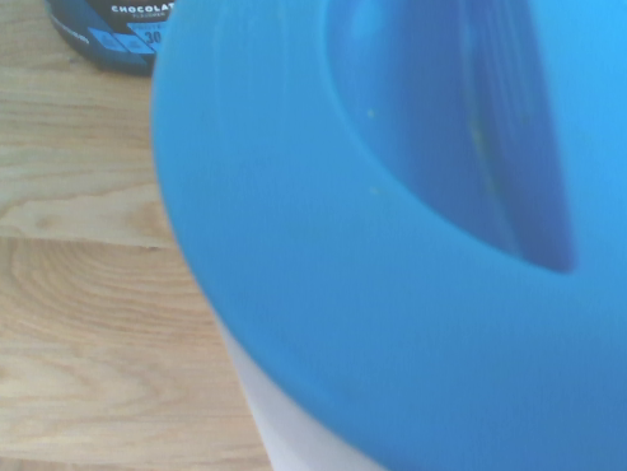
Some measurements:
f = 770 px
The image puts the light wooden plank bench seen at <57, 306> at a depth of 34.0 centimeters.
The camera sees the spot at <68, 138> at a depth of 38.6 centimeters.
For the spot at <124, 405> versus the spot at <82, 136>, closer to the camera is the spot at <124, 405>.
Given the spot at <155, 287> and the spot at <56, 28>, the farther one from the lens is the spot at <56, 28>.
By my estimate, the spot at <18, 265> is 35.1 centimeters from the camera.
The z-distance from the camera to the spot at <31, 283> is 34.6 centimeters.
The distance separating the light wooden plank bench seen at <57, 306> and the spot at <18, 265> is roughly 2.9 centimeters.
